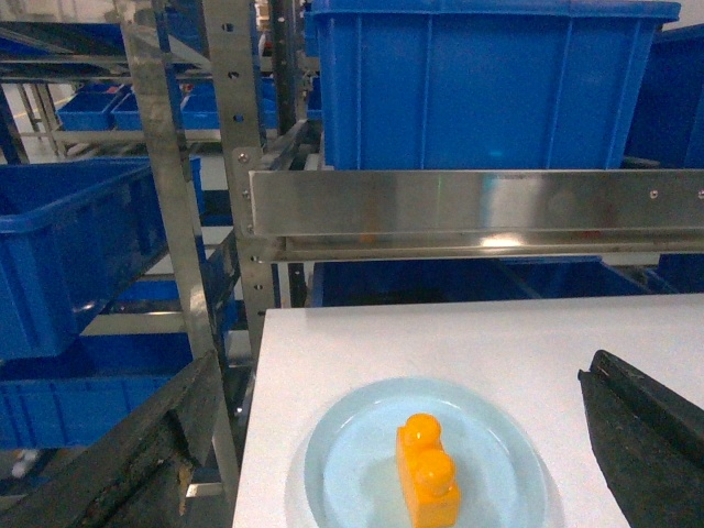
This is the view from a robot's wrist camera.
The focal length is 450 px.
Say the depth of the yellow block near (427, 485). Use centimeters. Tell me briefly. It's 29.0 cm away.
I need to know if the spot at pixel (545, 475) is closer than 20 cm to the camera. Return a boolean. False
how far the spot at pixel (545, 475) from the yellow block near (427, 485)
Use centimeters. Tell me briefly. Roughly 12.2 cm in a straight line.
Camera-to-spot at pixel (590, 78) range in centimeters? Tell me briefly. It's 43.4 cm away.
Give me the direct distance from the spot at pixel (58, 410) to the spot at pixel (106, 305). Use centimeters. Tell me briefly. Roughly 42.6 cm in a straight line.
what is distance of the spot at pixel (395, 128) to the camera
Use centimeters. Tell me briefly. Maybe 43.9 cm.
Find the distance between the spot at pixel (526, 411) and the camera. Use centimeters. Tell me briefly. That's 40.8 cm.
